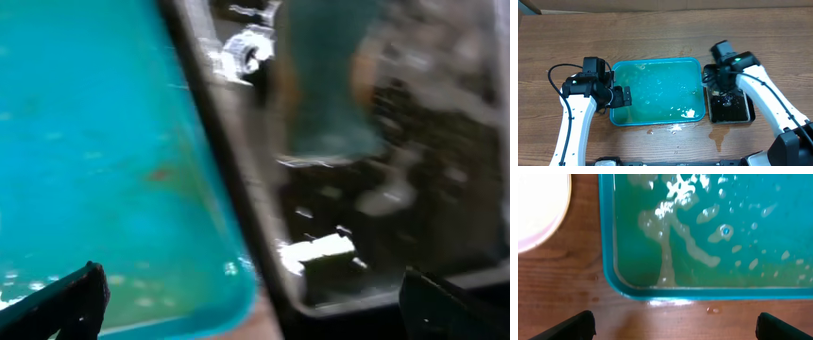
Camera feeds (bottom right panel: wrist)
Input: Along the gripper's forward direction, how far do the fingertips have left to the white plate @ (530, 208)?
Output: 12.0 cm
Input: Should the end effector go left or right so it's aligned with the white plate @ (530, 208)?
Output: left
